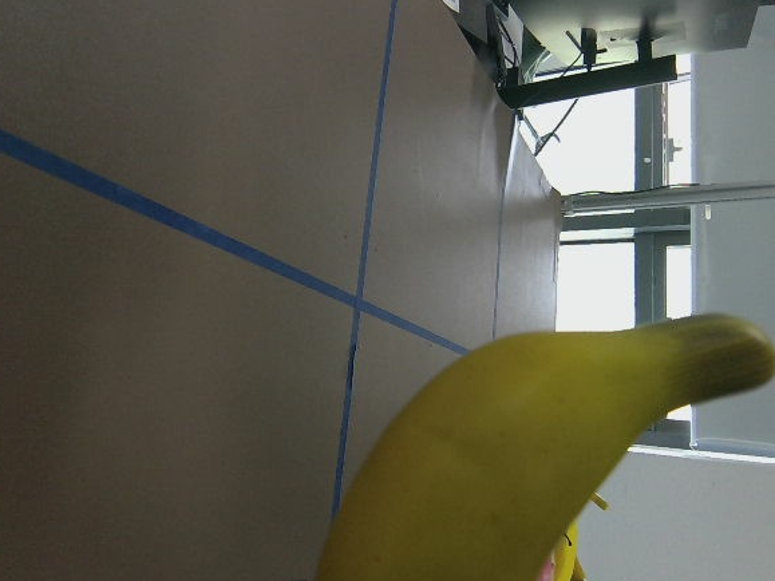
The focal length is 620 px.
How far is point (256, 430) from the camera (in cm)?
43.2
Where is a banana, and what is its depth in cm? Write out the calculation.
Position in the image: (470, 486)
Edge pixels: (450, 366), (579, 510)
Size in the image = sqrt((579 - 450)^2 + (510 - 366)^2) = 193 px
Physical size ≈ 5.0 cm
Depth = focal length * physical size / size in the image = 620 * 5.0 / 193 = 16.1 cm
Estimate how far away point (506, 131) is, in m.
0.963
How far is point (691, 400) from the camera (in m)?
0.178
